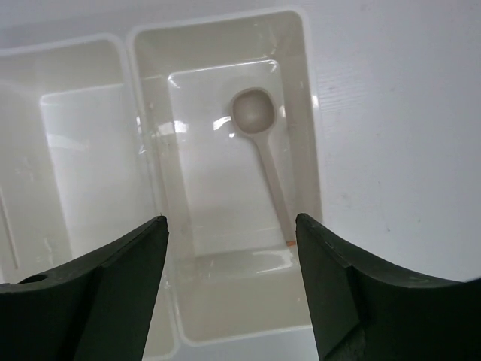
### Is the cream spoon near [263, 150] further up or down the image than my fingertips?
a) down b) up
b

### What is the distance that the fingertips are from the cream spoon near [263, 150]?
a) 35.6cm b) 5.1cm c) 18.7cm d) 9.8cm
c

